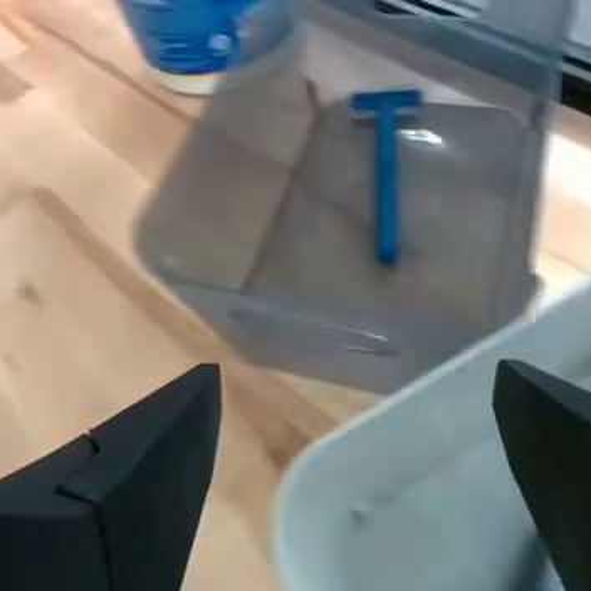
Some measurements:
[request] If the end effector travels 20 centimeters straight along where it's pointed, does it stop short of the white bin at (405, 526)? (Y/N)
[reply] N
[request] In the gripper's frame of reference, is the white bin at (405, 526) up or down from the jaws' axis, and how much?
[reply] down 9.5 centimeters
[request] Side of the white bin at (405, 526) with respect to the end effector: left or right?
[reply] right
